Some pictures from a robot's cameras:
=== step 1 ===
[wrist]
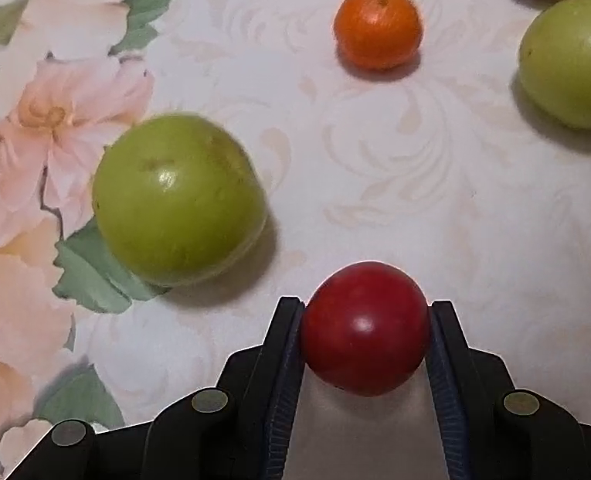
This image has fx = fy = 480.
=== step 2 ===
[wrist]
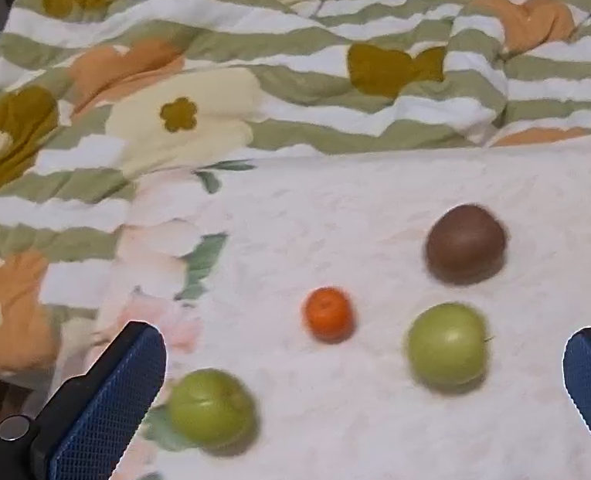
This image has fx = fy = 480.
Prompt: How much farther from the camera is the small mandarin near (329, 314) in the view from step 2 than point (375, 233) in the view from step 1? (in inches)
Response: 6.2

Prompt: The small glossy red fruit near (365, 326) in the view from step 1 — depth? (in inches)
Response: 4.3

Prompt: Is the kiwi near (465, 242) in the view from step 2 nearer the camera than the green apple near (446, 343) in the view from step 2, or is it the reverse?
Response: green apple

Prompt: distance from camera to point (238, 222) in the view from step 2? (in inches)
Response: 16.1

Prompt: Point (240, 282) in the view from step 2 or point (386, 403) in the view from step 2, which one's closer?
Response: point (386, 403) in the view from step 2

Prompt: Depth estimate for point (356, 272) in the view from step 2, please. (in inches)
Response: 14.2

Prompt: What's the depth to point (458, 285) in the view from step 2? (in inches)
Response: 13.3

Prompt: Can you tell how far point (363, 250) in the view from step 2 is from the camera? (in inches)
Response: 14.6

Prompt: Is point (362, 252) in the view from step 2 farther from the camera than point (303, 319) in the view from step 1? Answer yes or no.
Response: yes

